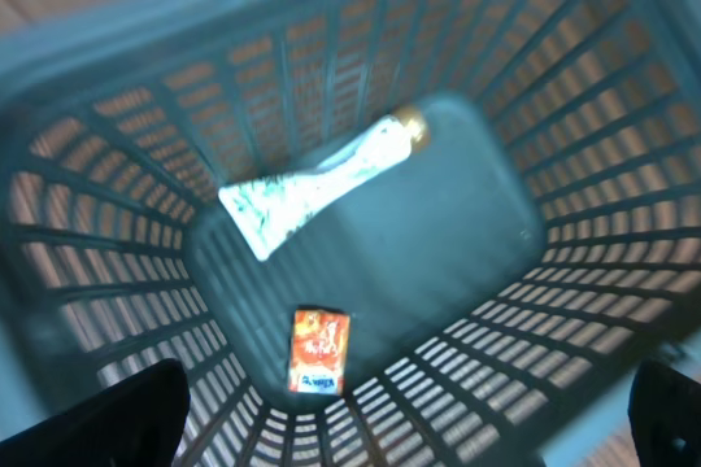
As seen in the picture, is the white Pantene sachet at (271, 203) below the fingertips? No.
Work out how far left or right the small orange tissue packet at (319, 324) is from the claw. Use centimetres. 8 centimeters to the left.
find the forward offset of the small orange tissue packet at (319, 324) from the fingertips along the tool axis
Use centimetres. About 25 centimeters.
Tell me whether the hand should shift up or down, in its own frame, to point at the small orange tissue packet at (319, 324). Down.
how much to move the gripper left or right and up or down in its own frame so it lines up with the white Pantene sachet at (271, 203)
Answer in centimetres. 12 centimeters to the left / 7 centimeters down.
